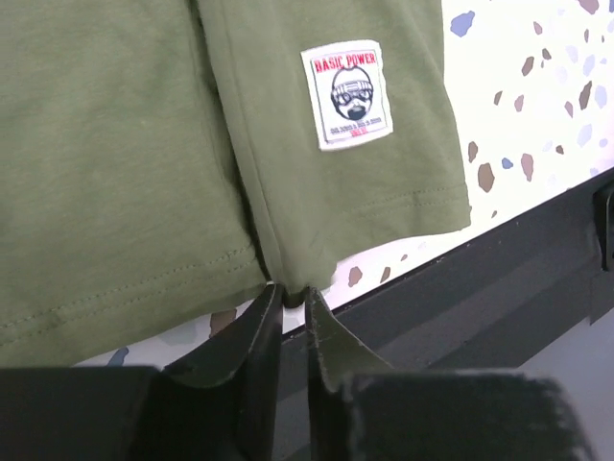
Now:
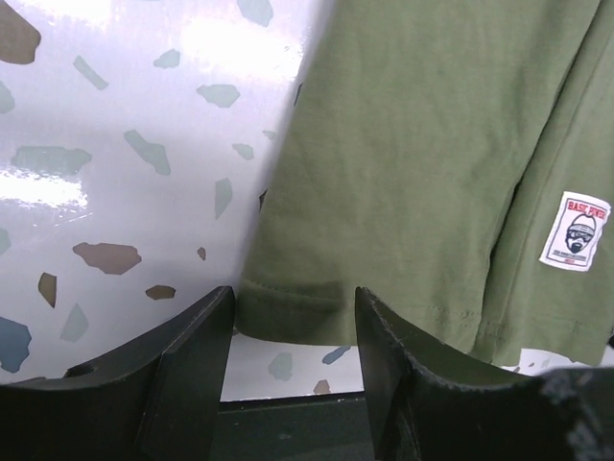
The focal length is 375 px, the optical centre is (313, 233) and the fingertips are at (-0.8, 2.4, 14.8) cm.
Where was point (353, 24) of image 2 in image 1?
out of view
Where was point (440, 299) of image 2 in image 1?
[188, 254]
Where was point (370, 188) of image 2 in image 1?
out of view
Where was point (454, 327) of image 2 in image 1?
[221, 278]
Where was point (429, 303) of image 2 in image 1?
[178, 265]
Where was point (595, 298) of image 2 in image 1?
[418, 156]
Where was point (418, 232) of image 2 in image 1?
[110, 194]
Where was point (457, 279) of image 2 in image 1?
[192, 224]
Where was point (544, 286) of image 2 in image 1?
[349, 174]
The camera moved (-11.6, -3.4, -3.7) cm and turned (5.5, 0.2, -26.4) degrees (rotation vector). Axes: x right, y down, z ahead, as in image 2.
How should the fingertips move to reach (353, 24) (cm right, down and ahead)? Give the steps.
Same point in image 1: out of view, so can't triangulate
Estimated depth ~ 13.8 cm
Right of the camera = (x - centre x) * depth / focal length = (353 - 313) * 13.8 / 375 = 1.5 cm
Down from the camera = (y - centre y) * depth / focal length = (24 - 233) * 13.8 / 375 = -7.7 cm
From the fingertips = (right, down, depth) - fingertips = (1.5, -7.7, 13.8) - (-0.8, 2.4, 14.8) = (2.3, -10.1, -1.0) cm
Between the fingers? no
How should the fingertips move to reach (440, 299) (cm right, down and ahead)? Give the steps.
Same point in image 1: (188, 254)
Lens distortion: small
Without the rotation = (188, 254) rotated by (-5.5, -0.2, 26.4) degrees = (182, 231)
Parallax in x = 182 - 440 = -258 px
Pixels from centre = 182 - 313 = -131 px
Depth = (focal length * move right - pixels from centre * move ahead) / parallax = (375 * (-11.6) - (-131) * (-3.7)) / (-258) = (-4350 - 484.7) / (-258) = -4834.7 / (-258) = 18.7 cm
Right of the camera = (x - centre x) * depth / focal length = (440 - 313) * 18.7 / 375 = 6.3 cm
Down from the camera = (y - centre y) * depth / focal length = (299 - 233) * 18.7 / 375 = 3.3 cm
From the fingertips = (right, down, depth) - fingertips = (6.3, 3.3, 18.7) - (-0.8, 2.4, 14.8) = (7.1, 0.9, 3.9) cm
Between the fingers? no
